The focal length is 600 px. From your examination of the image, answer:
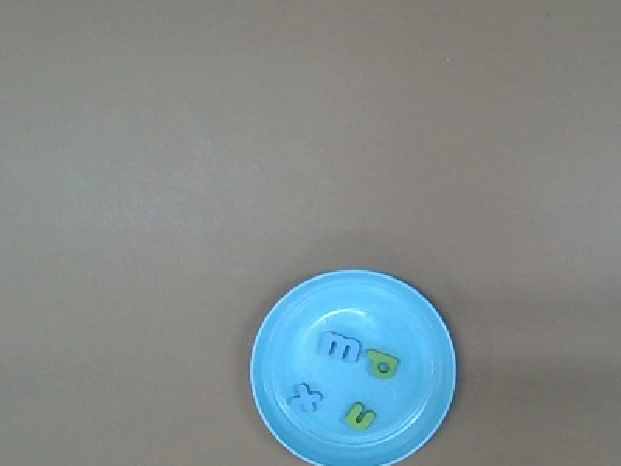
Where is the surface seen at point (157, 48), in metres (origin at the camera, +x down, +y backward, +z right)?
(-0.178, -0.623, -0.146)

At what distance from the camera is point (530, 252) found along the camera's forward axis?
1.929ft

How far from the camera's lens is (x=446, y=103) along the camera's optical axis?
59.8 centimetres

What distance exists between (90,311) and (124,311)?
0.034 m

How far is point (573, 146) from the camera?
587 millimetres

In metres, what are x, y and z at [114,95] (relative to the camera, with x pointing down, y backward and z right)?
(-0.133, -0.625, -0.189)

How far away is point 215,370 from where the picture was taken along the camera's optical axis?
612 mm

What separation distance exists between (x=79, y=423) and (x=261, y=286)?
0.754ft

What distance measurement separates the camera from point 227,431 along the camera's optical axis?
24.02 inches

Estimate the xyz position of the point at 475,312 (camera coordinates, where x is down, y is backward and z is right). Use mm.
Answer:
(81, -591, 167)

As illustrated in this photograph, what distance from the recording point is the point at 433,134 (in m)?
0.599

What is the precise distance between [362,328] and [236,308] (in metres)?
0.127

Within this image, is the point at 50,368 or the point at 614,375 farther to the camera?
the point at 50,368

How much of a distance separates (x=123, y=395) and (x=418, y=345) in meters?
0.301

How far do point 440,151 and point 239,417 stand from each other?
335mm

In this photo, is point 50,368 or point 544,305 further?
point 50,368

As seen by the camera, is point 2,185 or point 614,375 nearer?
point 614,375

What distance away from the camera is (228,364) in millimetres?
611

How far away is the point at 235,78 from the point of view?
0.616 metres

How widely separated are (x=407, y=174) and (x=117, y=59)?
304mm

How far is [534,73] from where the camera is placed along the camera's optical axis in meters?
0.592
